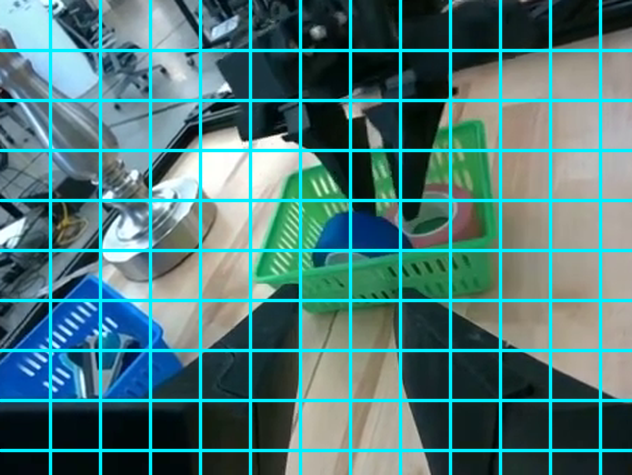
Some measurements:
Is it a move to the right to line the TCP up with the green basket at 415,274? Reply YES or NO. YES
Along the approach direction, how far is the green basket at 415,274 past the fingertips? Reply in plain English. The fingertips would come level with the green basket at 415,274 after a forward move of 0.145 metres.
